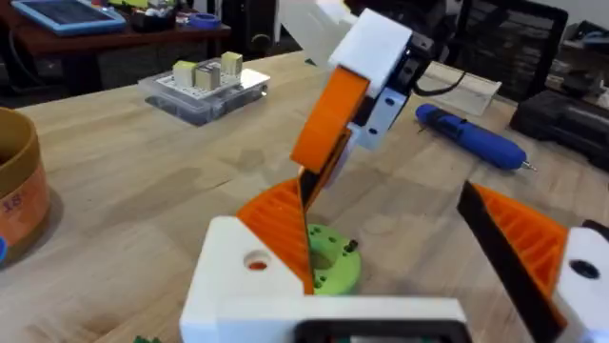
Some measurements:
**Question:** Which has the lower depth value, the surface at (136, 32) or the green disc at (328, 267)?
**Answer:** green disc at (328, 267)

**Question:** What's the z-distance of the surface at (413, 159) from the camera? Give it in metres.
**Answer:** 0.507

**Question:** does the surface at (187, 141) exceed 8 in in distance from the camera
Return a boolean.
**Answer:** true

